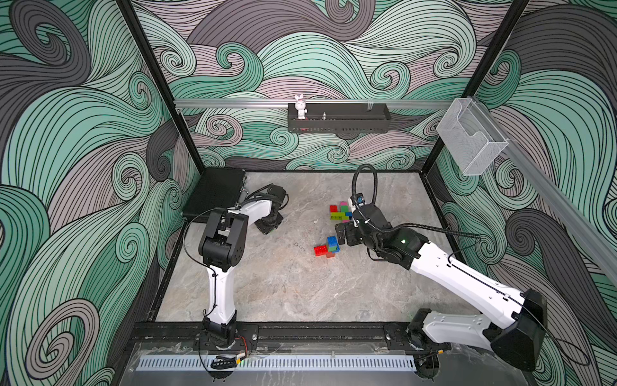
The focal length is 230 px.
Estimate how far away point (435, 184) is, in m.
1.192
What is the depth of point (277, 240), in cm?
97.9
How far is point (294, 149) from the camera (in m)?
1.183
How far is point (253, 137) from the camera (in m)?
1.132
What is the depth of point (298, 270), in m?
0.897
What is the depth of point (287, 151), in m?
1.184
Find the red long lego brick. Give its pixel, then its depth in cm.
(321, 250), 88.6 cm
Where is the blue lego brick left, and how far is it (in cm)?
(332, 240), 85.0 cm
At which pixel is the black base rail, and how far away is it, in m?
(368, 335), 0.764 m
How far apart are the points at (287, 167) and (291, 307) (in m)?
0.699
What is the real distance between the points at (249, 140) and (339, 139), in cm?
44.1
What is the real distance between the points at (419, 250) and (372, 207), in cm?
13.5
